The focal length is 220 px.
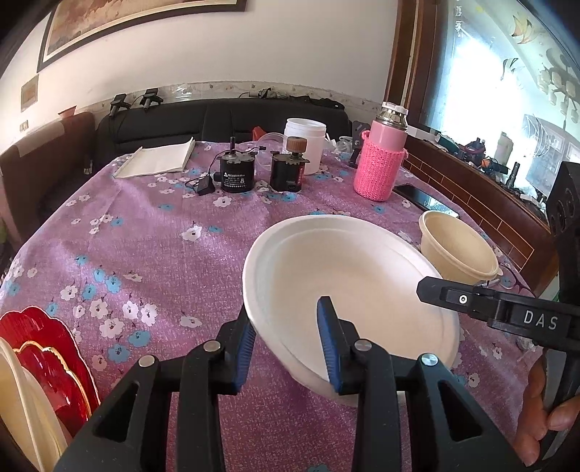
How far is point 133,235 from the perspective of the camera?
23.7 cm

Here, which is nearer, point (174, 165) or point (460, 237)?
point (460, 237)

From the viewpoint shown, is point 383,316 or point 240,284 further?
point 240,284

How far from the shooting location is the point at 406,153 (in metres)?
0.352

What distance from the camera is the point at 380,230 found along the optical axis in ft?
0.602

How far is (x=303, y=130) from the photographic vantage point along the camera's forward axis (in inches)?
15.30

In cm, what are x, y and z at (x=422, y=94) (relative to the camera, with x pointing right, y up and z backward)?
(90.0, 100.8, -103.9)

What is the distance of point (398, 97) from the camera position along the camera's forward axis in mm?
1246

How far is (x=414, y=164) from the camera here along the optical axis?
113.1cm

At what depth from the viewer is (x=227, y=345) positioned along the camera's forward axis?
0.259 ft

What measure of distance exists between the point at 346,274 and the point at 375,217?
19.3cm

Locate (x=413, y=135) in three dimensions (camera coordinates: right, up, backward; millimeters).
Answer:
(731, 635, -1043)

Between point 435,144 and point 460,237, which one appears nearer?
point 460,237

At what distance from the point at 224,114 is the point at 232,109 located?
6.9 centimetres

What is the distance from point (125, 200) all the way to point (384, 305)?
1.319ft

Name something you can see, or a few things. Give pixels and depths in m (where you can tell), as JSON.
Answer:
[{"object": "pink knitted flask", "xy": [381, 160], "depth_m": 0.347}, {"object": "cream plate", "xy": [22, 410]}, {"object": "folded white cloth", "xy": [156, 160], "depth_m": 0.438}, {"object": "white jar", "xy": [315, 151], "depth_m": 0.422}]

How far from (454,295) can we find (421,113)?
1580 mm

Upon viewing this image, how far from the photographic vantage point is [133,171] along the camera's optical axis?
0.392 metres
